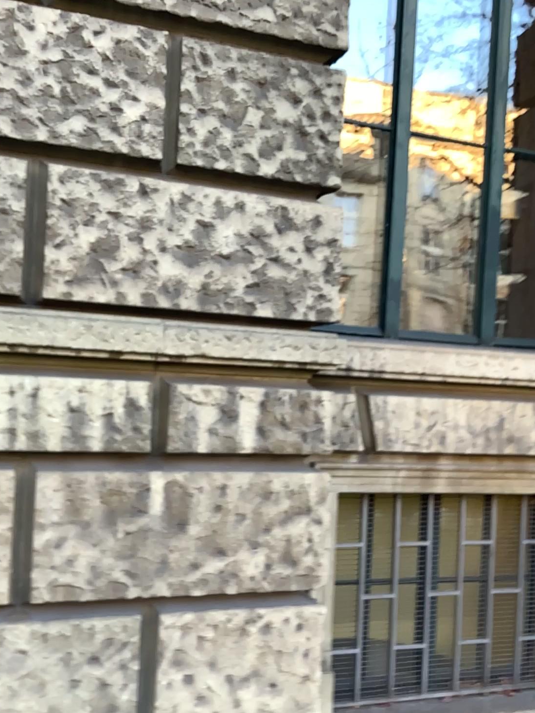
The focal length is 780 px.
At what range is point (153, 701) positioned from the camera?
2729mm

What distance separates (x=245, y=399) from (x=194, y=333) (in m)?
0.31

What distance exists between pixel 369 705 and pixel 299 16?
2.93 meters

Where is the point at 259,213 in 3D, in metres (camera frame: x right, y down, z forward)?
(-0.03, -0.52, 2.89)

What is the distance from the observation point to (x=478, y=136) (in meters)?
4.01

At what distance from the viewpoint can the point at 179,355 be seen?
2.75m

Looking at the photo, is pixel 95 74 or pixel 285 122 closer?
pixel 95 74

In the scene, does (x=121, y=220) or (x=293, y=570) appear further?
(x=293, y=570)

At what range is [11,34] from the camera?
2618 millimetres

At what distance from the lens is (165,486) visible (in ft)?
8.99

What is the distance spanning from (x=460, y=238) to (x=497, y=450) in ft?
3.63

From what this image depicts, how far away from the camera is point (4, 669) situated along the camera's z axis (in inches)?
100

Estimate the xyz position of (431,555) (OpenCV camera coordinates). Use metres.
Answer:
(0.78, 0.95, 3.67)

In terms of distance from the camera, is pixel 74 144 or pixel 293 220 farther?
pixel 293 220

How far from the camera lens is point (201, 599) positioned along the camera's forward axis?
2.78m

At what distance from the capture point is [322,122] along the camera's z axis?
2.99 metres

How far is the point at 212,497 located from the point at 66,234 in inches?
40.9

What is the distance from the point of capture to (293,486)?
2893 millimetres

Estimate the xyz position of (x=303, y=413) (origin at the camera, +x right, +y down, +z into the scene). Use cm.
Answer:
(14, 22, 297)

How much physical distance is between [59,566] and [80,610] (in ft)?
0.55

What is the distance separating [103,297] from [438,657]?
238 cm
